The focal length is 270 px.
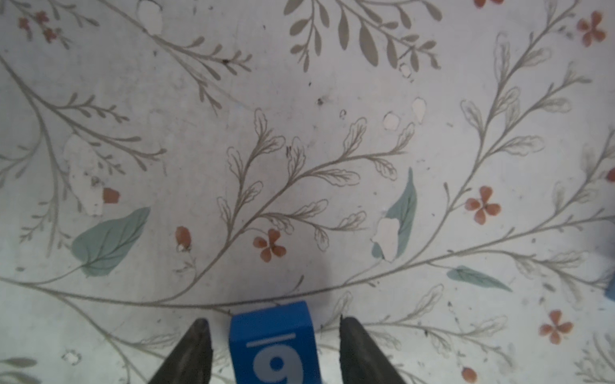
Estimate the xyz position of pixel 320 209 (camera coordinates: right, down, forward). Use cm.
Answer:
(0.4, 0.6, 10.6)

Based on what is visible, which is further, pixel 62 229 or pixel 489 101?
pixel 489 101

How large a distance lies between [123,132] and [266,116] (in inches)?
2.04

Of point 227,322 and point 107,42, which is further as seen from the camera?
point 227,322

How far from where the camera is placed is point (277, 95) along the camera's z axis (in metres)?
0.098

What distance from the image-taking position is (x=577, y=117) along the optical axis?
0.391ft

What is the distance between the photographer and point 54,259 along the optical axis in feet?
0.299

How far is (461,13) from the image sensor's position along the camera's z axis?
0.105m

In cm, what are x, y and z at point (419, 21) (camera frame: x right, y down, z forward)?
(4.1, -6.0, 10.3)

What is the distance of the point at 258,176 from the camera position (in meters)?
0.100

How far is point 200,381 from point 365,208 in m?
0.078

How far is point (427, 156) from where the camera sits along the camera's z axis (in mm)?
111

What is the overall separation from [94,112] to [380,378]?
11.7cm

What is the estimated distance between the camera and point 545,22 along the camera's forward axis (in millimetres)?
112

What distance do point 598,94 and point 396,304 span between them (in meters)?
0.112

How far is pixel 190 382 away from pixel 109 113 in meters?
0.086

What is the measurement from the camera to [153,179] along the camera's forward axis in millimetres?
94

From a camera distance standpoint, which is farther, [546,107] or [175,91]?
[546,107]

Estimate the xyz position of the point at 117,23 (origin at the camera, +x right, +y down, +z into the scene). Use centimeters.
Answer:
(-6.6, -5.5, 8.5)

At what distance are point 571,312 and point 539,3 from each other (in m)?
0.119

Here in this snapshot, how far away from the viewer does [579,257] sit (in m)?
0.128
